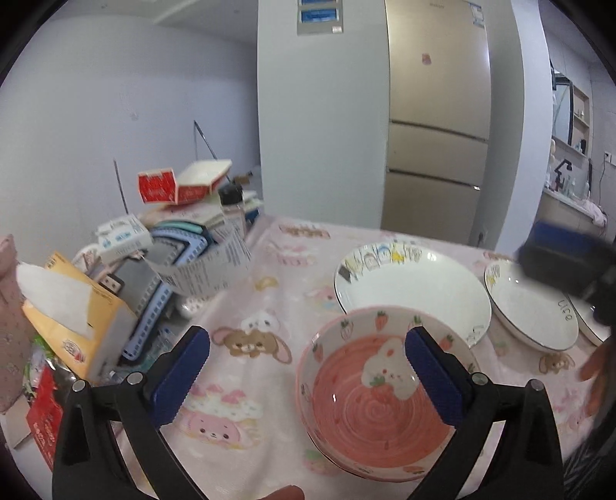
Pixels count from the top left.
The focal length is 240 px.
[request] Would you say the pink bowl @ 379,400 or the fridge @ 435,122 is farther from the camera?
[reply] fridge
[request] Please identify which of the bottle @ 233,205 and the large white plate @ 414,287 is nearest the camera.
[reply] large white plate
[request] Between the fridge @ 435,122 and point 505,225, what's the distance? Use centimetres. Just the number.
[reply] 73.3
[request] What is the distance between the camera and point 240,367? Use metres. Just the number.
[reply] 0.204
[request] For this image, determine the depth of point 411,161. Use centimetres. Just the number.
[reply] 98.4
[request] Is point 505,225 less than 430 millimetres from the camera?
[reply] nope
